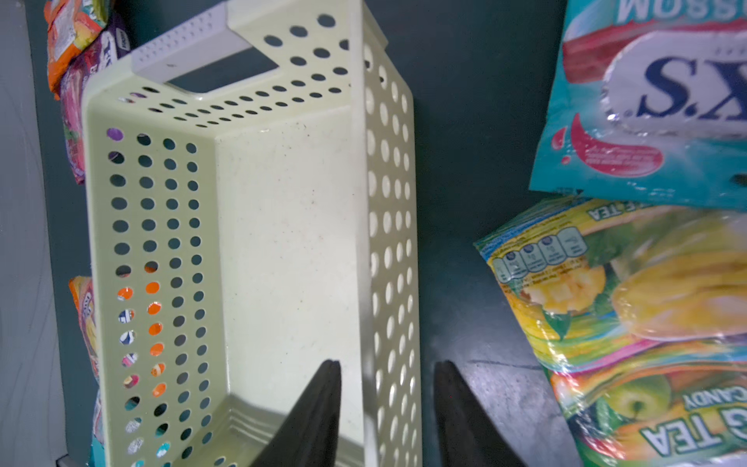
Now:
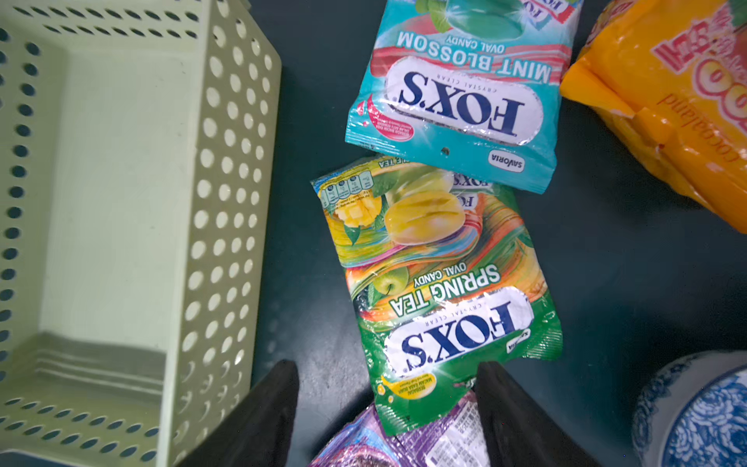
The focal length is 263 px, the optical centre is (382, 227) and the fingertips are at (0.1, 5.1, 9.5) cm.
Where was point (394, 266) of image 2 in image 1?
[640, 372]
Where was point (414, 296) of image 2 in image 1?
[689, 425]
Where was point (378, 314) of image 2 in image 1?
[621, 448]
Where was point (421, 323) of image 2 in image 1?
out of view
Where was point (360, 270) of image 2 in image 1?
[580, 378]
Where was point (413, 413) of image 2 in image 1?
out of view
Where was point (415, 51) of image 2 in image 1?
[659, 21]
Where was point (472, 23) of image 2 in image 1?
out of view
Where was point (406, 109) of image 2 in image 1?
[653, 126]
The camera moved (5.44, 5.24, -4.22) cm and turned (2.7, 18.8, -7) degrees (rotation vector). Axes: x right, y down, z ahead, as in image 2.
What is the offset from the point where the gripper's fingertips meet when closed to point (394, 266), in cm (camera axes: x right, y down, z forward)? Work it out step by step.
In image 1: (640, 372)
Lens distortion: small
With the camera's turn undone = (640, 372) rotated by (-2.7, -18.8, 7) degrees = (497, 377)
Shift in y = 377 − 266 = 111 px
Pixels from centre = 377 − 227 = 150 px
Depth = (focal length × move down − pixels from centre × move ahead) ÷ shift = (263 × 5.24 − 150 × (-4.22)) ÷ 111 = (1378.12 − (-633)) ÷ 111 = 2011.12 ÷ 111 = 18.1 cm
Right of the camera ≈ 0.9 cm
Down from the camera ≈ 2.5 cm
Offset = (right, down, depth) − fingertips = (0.9, 2.5, 18.1) − (0.1, 5.1, 9.5) = (0.8, -2.6, 8.6) cm
Between the fingers? no
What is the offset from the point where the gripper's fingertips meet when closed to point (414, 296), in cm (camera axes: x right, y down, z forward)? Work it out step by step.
In image 1: (689, 425)
Lens distortion: small
With the camera's turn undone = (689, 425) rotated by (-2.7, -18.8, 7) degrees = (525, 418)
Shift in y = 418 − 296 = 122 px
Pixels from centre = 418 − 227 = 191 px
Depth = (focal length × move down − pixels from centre × move ahead) ÷ shift = (263 × 5.24 − 191 × (-4.22)) ÷ 122 = (1378.12 − (-806.02)) ÷ 122 = 2184.14 ÷ 122 = 17.9 cm
Right of the camera ≈ 2.2 cm
Down from the camera ≈ 4.4 cm
Offset = (right, down, depth) − fingertips = (2.2, 4.4, 17.9) − (0.1, 5.1, 9.5) = (2.1, -0.7, 8.4) cm
Between the fingers? no
